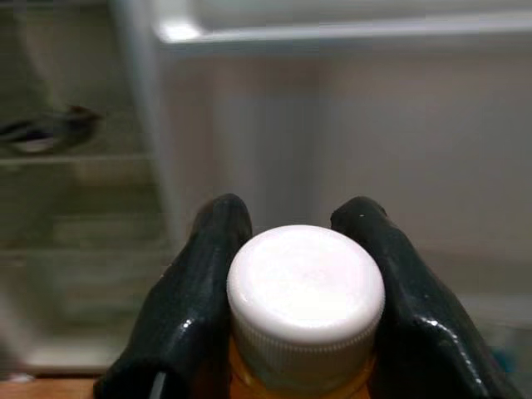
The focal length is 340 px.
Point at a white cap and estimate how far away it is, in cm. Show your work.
Position in the image: (305, 287)
Opposite edges: (230, 301), (380, 315)
Apparent size = √((380 − 230)² + (315 − 301)²) = 151 px
Real size ≈ 2.7 cm
Distance = focal length × real size / apparent size = 340 × 2.7 / 151 = 6.1 cm
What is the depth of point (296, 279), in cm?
6.2
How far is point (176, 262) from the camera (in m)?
0.068
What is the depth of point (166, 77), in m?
0.243
